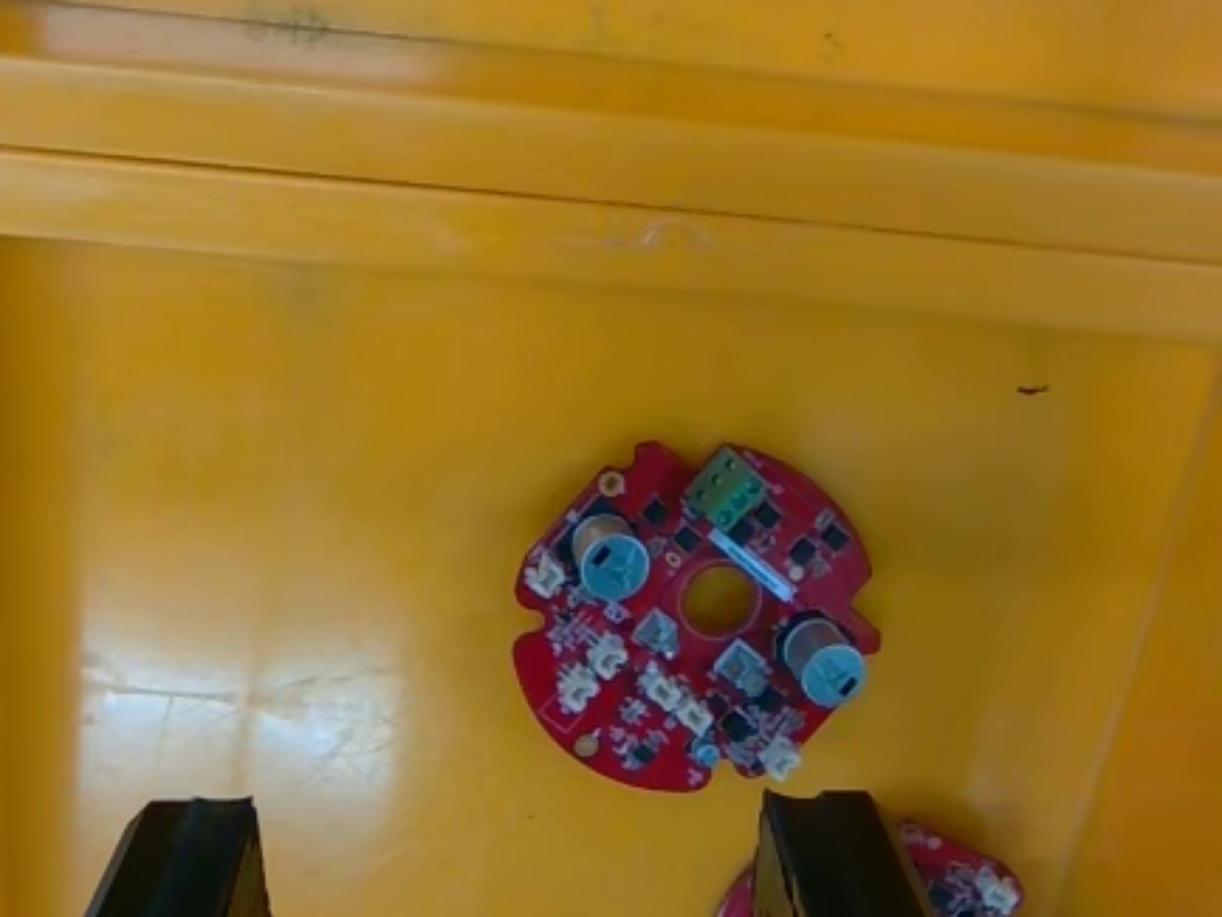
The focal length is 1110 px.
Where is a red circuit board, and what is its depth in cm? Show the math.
Position in the image: (636, 689)
Edges: (577, 757), (809, 484)
Span in the image = √((809 - 577)² + (757 - 484)²) = 358 px
Actual span ≈ 9.0 cm
Depth = focal length × actual span / span in the image = 1110 × 9.0 / 358 = 27.9 cm
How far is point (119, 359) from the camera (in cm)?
26.4
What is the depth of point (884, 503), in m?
0.278
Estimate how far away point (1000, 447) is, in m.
0.274
